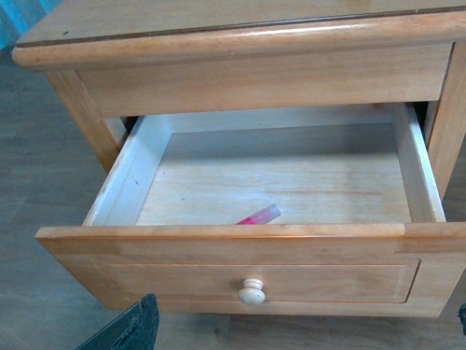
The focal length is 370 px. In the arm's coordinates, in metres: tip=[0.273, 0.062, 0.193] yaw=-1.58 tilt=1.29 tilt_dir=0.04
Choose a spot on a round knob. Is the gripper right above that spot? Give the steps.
Round knob: pixel (251, 291)
Spot straight below the gripper: below the picture
Error right in the picture ~ -0.056 m
Error up in the picture ~ 0.131 m
Picture right, in the arm's axes = (cos(yaw), sin(yaw)) = (cos(-1.58), sin(-1.58)) = (-0.009, -1.000)
Picture up, in the arm's axes = (-sin(yaw), cos(yaw)) = (1.000, -0.009)
Move = error right * picture right + error up * picture up = -0.056 * (-0.009, -1.000) + 0.131 * (1.000, -0.009) = (0.132, 0.055) m
New position = tip + move = (0.273, 0.062) + (0.132, 0.055) = (0.405, 0.117) m
Length of the move = sqrt(0.132**2 + 0.055**2) = 0.143 m
Lined up (within 0.02 m)? 0.143 >= 0.02, so no
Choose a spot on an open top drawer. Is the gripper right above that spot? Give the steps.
Open top drawer: pixel (188, 184)
Spot straight below the gripper: below the picture
Error right in the picture ~ -0.159 m
Error up in the picture ~ 0.331 m
Picture right, in the arm's axes = (cos(yaw), sin(yaw)) = (cos(-1.58), sin(-1.58)) = (-0.009, -1.000)
Picture up, in the arm's axes = (-sin(yaw), cos(yaw)) = (1.000, -0.009)
Move = error right * picture right + error up * picture up = -0.159 * (-0.009, -1.000) + 0.331 * (1.000, -0.009) = (0.332, 0.156) m
New position = tip + move = (0.273, 0.062) + (0.332, 0.156) = (0.605, 0.218) m
Length of the move = sqrt(0.332**2 + 0.156**2) = 0.367 m
Lined up (within 0.02 m)? 0.367 >= 0.02, so no
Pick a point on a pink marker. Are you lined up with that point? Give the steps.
Pink marker: pixel (259, 216)
Spot straight below the gripper: below the picture
Error right in the picture ~ -0.059 m
Error up in the picture ~ 0.263 m
Picture right, in the arm's axes = (cos(yaw), sin(yaw)) = (cos(-1.58), sin(-1.58)) = (-0.009, -1.000)
Picture up, in the arm's axes = (-sin(yaw), cos(yaw)) = (1.000, -0.009)
Move = error right * picture right + error up * picture up = -0.059 * (-0.009, -1.000) + 0.263 * (1.000, -0.009) = (0.264, 0.057) m
New position = tip + move = (0.273, 0.062) + (0.264, 0.057) = (0.537, 0.119) m
Length of the move = sqrt(0.264**2 + 0.057**2) = 0.270 m
Lined up (within 0.02 m)? 0.270 >= 0.02, so no
